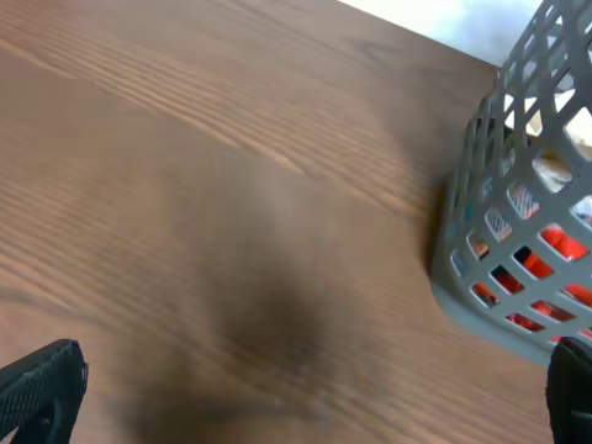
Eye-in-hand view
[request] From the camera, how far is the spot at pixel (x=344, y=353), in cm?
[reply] Somewhere near 27 centimeters.
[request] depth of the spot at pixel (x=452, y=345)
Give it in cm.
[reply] The spot at pixel (x=452, y=345) sits about 30 centimeters away.
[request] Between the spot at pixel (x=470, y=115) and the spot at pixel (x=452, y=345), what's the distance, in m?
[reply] 0.31 meters
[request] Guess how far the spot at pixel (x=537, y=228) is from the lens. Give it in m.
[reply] Roughly 0.21 meters from the viewpoint.
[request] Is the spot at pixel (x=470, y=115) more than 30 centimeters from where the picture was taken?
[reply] yes
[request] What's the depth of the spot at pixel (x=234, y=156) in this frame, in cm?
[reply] Maybe 34 centimeters.
